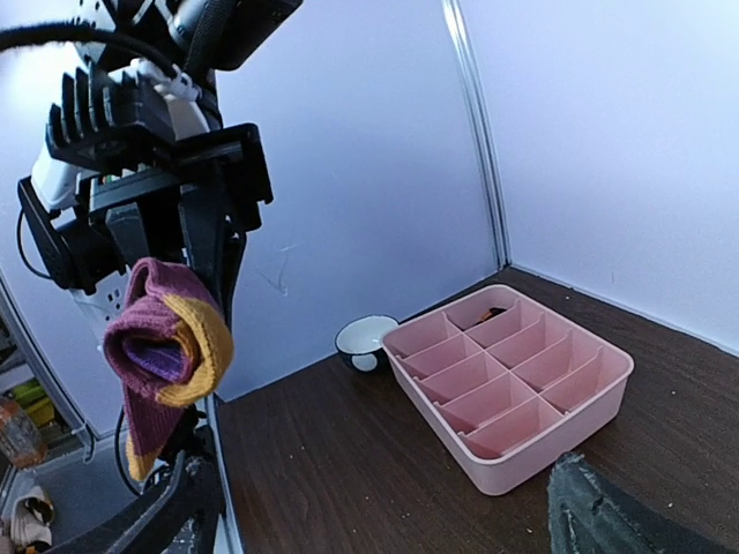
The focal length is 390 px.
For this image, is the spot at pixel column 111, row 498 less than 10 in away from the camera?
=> no
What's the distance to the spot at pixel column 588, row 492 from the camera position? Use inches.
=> 2.7 in
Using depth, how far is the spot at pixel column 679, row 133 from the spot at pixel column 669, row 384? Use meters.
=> 0.362 m
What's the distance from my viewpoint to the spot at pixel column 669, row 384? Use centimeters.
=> 42.6 cm
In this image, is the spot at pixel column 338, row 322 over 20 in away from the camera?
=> yes
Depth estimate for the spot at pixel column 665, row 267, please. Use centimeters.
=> 52.7 cm
